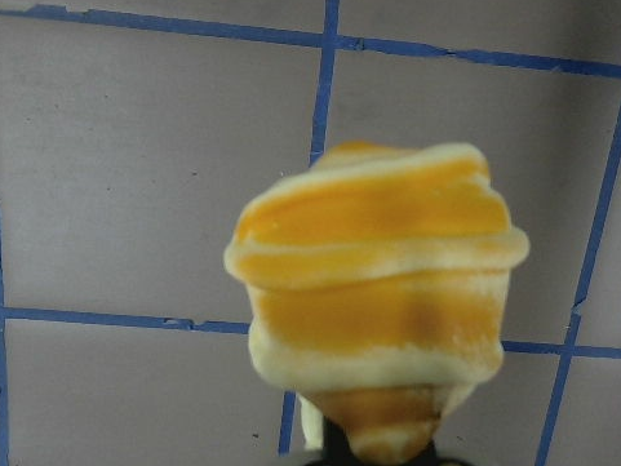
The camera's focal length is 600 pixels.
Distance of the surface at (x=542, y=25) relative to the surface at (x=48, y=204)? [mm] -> About 403 mm.
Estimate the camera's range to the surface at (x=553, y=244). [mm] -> About 492 mm.
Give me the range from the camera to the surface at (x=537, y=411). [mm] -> About 543 mm.
